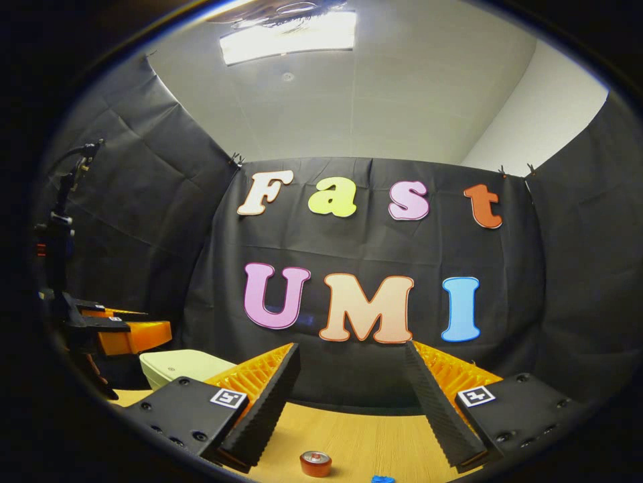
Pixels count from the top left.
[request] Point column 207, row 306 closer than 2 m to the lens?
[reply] Yes
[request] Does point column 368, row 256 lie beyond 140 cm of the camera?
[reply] No
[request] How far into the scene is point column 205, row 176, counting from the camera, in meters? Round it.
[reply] 1.06 m
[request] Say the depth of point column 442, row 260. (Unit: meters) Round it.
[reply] 0.82 m
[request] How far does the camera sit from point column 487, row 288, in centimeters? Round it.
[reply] 71 cm
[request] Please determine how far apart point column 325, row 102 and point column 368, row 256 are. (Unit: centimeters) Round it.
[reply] 196 cm
